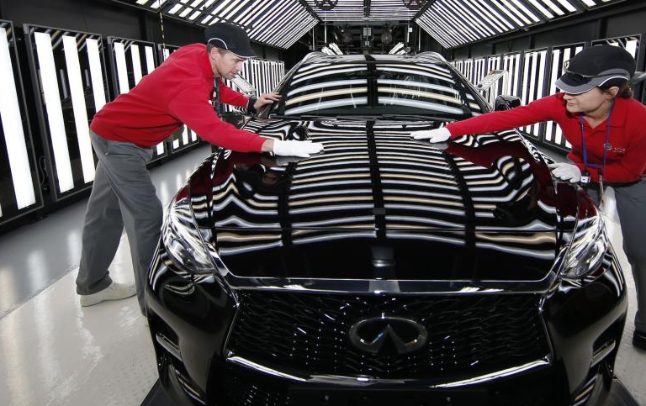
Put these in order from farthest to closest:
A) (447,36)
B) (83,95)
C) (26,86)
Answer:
(447,36)
(83,95)
(26,86)

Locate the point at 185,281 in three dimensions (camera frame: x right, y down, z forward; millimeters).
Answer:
(-354, 203, 1337)

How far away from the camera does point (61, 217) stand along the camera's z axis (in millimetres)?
4667

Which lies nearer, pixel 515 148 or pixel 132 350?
pixel 515 148

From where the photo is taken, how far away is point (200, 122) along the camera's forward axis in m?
2.03

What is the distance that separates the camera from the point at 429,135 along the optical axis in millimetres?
1969

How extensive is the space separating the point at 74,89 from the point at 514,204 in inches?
198

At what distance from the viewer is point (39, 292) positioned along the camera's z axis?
2997mm

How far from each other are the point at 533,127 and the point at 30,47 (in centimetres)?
775

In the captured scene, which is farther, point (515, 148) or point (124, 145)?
point (124, 145)

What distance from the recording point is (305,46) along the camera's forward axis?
21202 millimetres

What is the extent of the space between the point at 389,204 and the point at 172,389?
79 centimetres

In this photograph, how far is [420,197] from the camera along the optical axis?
1438mm

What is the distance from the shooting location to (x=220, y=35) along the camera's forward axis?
219cm

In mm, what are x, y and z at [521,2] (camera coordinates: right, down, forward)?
(3644, -3696, 8225)

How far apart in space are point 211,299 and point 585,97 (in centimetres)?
150

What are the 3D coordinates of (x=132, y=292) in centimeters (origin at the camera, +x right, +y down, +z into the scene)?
(-102, 49, 282)

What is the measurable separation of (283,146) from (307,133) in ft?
1.09

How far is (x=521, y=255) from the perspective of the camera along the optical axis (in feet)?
3.91

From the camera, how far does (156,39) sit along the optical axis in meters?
8.12

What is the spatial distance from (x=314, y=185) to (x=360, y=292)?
50 cm

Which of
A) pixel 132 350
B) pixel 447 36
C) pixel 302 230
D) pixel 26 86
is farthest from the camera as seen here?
pixel 447 36

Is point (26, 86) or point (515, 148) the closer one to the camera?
point (515, 148)
